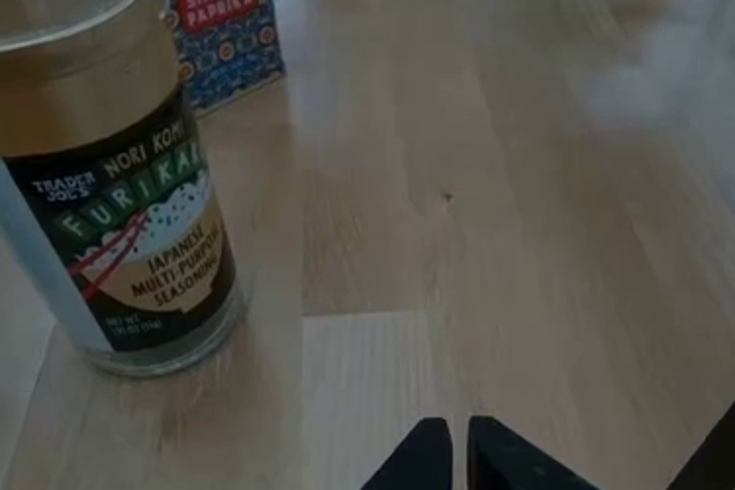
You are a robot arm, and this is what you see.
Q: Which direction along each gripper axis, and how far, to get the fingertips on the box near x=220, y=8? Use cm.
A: left by 8.9, up by 9.2, forward by 21.8
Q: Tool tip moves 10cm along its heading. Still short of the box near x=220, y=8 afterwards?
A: Yes.
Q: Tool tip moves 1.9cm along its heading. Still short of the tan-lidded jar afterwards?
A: Yes.
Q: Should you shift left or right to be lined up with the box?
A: left
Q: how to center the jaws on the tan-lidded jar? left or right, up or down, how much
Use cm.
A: left by 8.5, up by 6.3
